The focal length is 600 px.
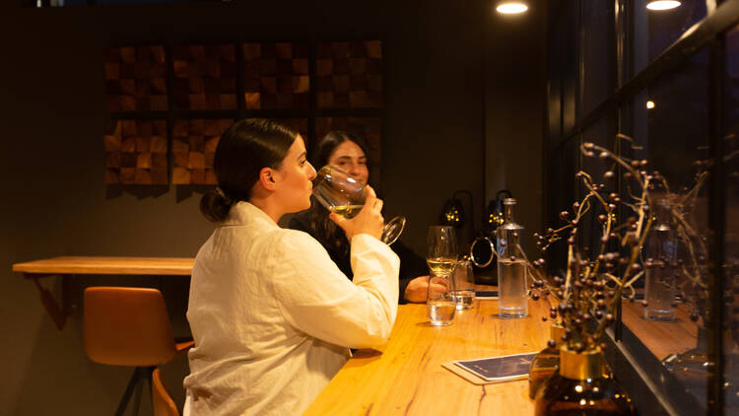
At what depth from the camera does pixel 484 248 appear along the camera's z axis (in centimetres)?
270

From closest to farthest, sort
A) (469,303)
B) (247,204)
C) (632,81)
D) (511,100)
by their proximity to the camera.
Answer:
(632,81)
(247,204)
(469,303)
(511,100)

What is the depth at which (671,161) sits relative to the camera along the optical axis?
3.05ft

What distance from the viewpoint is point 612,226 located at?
1.33 meters

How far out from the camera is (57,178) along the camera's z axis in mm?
3641

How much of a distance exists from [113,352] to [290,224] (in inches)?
35.7

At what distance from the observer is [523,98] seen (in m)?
3.19

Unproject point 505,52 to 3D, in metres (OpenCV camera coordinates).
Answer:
(0.72, -0.82, 3.17)

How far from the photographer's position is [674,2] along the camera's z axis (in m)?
0.94

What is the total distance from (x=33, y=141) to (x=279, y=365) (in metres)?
3.08

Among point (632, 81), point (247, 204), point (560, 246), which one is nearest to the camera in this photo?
point (632, 81)

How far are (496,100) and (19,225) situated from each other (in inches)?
116

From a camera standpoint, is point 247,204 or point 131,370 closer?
point 247,204

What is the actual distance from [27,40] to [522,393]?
3739 millimetres

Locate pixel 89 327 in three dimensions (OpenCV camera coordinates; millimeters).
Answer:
(-1171, 500, 2510)

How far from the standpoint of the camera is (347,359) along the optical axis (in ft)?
4.76

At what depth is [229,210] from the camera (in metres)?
1.42

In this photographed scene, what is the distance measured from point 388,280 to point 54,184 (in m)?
2.97

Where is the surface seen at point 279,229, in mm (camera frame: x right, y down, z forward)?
(-206, 48, 1370)

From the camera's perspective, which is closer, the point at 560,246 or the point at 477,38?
the point at 560,246

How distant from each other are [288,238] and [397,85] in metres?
2.21

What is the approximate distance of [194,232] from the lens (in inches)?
140

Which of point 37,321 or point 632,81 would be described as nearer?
point 632,81
